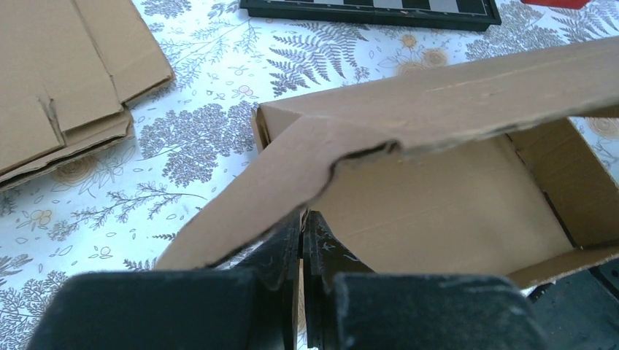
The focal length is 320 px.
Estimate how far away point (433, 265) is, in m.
0.28
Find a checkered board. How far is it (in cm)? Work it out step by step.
Pixel: (465, 14)
Endpoints: (250, 15), (498, 15)
Apparent span = 498 - 250 = 248 px
Actual span ≈ 30.4 cm
Depth = focal length · actual span / apparent span = 320 · 30.4 / 248 = 39.2 cm
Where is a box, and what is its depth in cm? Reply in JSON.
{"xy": [439, 160], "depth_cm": 31.6}
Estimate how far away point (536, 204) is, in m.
0.31
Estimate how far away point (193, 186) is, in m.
0.29
